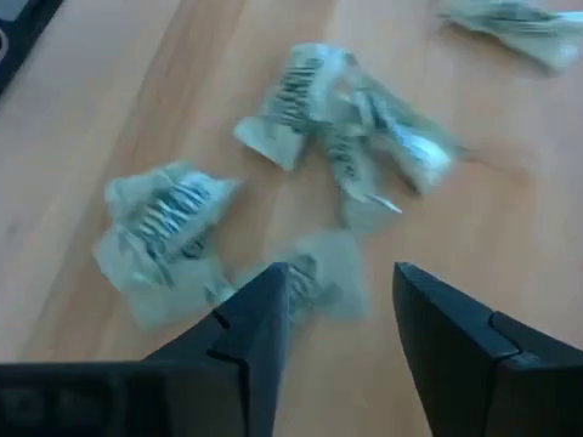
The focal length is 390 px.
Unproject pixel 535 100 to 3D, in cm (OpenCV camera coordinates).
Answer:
(9.4, -4.6, 14.7)

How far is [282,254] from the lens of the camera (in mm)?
134

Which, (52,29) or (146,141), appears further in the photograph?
(52,29)

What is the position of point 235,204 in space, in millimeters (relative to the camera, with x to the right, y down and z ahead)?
(-20, -5, 146)

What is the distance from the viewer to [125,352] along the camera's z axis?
0.129 meters

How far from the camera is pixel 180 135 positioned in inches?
6.37

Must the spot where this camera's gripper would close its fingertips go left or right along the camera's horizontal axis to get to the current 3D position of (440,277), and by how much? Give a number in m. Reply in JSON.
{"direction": "right", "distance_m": 0.031}

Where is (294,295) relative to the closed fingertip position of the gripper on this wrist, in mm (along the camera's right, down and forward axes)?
(-16, 6, 14)

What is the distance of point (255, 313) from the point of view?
0.075 metres

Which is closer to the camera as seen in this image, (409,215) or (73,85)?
(409,215)

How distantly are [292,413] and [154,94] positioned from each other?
13.7cm

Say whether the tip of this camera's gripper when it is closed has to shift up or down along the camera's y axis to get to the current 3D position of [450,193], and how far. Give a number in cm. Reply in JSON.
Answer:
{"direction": "up", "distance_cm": 2.7}

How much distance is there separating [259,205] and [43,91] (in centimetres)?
11.9

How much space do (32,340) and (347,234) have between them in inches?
4.36

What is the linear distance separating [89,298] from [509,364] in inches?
5.13

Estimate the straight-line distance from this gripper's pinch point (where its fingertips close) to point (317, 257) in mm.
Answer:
22

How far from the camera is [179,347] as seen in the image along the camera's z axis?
6.2cm

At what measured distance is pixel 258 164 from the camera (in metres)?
0.151

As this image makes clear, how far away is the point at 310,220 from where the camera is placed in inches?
5.47

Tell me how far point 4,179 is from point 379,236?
15.1 cm

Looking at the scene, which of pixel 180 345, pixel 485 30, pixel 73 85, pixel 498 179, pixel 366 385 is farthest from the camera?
pixel 73 85

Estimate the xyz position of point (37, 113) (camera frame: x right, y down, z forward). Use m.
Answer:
(-0.111, -0.046, 0.177)

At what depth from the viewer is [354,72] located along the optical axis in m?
0.163

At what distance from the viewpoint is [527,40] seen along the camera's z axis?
151mm

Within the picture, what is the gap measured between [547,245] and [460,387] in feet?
0.258

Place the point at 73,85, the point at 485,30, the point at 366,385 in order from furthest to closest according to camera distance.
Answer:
the point at 73,85, the point at 485,30, the point at 366,385

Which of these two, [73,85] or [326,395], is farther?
[73,85]
